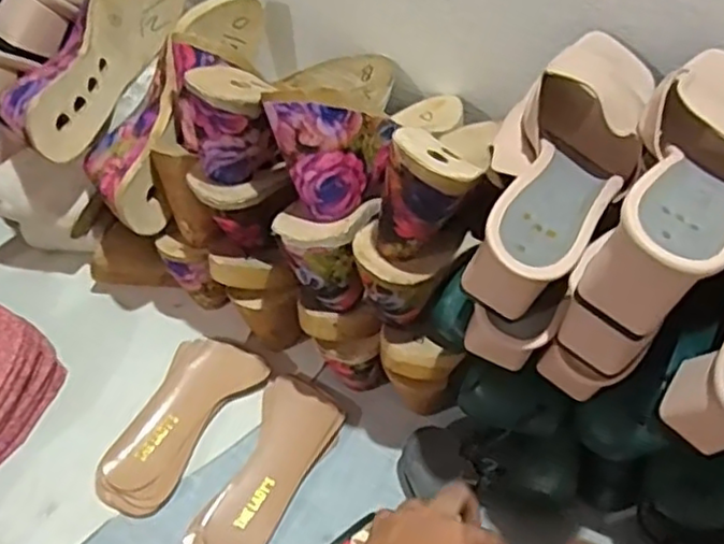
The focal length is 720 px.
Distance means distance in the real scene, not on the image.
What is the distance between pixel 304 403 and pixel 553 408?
8.45 inches

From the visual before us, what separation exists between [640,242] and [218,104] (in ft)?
0.945

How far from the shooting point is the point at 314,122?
466 mm

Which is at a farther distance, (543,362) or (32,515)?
(32,515)

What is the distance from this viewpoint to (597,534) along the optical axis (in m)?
0.571

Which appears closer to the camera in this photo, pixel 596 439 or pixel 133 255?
pixel 596 439

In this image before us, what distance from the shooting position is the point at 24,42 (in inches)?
25.32

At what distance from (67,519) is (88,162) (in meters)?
0.296

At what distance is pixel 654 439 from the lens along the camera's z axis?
47.4 centimetres

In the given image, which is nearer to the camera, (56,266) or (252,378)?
(252,378)

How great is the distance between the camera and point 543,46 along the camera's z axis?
1.827 feet

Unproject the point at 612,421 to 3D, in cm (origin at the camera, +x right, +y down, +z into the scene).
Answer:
(17.4, 10.4, 49.7)

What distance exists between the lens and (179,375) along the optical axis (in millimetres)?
624

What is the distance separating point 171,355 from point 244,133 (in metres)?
0.238

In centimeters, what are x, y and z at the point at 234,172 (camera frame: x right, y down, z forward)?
(-9.5, -7.4, 53.9)

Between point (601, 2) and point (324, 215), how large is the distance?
250 millimetres

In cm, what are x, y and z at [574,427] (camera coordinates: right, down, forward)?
(15.3, 11.2, 51.8)

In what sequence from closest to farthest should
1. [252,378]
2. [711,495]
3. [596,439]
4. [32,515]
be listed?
[711,495]
[596,439]
[32,515]
[252,378]

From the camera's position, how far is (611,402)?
500 millimetres

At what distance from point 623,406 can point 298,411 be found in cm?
26.7

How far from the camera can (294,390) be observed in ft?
2.074

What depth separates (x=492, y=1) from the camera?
56.2 centimetres

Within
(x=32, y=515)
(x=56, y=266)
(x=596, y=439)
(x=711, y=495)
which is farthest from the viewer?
(x=56, y=266)
